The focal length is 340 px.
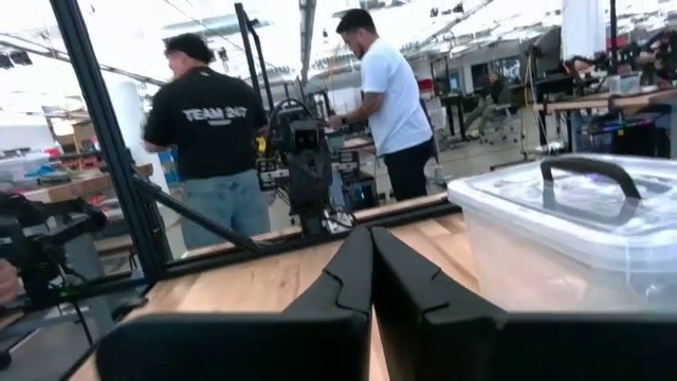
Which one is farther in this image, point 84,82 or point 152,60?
point 152,60

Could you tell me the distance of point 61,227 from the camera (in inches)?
30.22

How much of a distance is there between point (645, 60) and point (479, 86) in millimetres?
2278

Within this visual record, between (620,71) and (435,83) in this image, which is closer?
(620,71)

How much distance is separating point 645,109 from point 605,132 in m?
0.305

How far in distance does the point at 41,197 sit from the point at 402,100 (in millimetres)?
1719

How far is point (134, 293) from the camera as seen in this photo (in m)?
0.698

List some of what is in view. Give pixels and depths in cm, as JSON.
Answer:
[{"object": "white shirt", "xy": [386, 101], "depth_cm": 201.3}, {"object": "lid", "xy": [550, 196], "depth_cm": 32.8}, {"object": "dark shirt", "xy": [206, 148], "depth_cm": 146.6}]

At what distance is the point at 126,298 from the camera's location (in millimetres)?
683

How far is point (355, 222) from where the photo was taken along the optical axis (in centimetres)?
80.6

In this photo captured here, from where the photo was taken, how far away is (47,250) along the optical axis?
2.378 ft

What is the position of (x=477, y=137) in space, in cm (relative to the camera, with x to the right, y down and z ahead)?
(205.0, -75.4, 503.6)

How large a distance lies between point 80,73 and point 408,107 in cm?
165.7

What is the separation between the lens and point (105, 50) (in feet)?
13.539

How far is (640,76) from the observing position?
9.139 ft

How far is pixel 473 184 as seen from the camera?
1.386 ft

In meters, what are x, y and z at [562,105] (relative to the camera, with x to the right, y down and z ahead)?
(2.106, -0.780, 3.199)

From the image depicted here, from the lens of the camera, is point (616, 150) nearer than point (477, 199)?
No
